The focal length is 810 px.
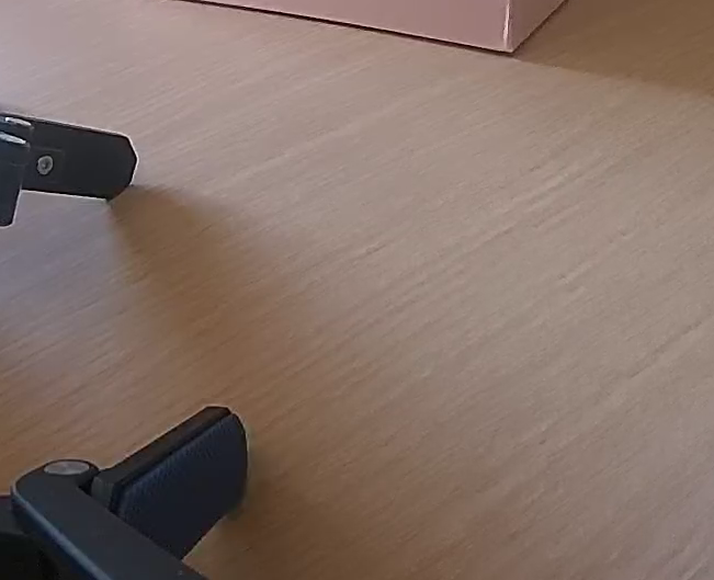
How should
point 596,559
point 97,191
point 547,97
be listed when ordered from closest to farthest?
1. point 596,559
2. point 97,191
3. point 547,97

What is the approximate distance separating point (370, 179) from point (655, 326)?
3.52 inches

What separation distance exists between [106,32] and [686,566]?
0.30m

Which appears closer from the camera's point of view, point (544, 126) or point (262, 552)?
point (262, 552)

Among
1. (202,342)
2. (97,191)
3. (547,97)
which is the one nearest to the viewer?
(202,342)

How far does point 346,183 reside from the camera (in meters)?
0.22

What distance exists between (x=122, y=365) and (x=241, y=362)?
0.03m

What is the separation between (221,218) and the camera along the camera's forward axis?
219 mm

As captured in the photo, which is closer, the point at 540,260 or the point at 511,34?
the point at 540,260

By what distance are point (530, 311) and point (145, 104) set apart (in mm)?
159

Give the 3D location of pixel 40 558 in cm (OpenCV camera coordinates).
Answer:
(-3.7, 3.1, 8.6)

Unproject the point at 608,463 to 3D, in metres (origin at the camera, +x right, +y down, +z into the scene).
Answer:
(0.047, 0.033, 0.148)

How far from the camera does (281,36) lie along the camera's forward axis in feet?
0.97

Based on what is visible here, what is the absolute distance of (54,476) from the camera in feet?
0.31

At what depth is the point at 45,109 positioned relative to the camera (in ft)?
0.92

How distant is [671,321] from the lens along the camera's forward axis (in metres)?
0.17

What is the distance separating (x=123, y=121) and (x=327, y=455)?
155 millimetres

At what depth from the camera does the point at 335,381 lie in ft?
0.56

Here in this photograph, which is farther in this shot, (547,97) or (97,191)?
(547,97)

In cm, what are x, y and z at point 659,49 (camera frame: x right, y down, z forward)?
(10.4, -8.4, 26.4)

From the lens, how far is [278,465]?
0.518 ft

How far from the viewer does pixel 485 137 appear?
233 mm

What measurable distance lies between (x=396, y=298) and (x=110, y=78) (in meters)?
0.16
